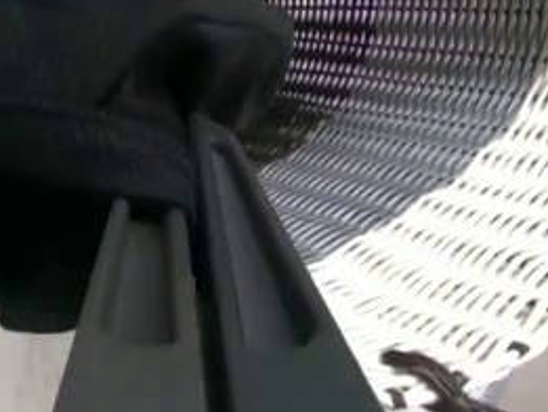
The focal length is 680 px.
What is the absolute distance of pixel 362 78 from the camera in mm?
622

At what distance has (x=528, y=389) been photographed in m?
1.087

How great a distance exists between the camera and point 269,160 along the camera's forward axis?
0.603m

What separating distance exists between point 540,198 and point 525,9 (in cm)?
17.9

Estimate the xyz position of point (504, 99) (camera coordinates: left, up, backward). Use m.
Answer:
(-0.167, 0.080, -0.544)

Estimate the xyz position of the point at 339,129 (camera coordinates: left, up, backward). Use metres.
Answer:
(-0.053, 0.066, -0.598)

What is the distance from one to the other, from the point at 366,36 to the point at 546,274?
316 millimetres

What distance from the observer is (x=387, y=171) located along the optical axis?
526 millimetres

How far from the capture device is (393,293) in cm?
37.7

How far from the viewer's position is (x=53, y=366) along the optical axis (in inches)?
26.32

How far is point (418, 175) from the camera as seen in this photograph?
1.672 feet

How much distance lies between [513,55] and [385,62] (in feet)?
0.334

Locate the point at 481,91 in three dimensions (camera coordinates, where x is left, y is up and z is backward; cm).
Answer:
(-15.6, 8.9, -56.1)

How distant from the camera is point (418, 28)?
60.2 cm

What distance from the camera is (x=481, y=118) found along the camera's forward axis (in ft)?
1.780
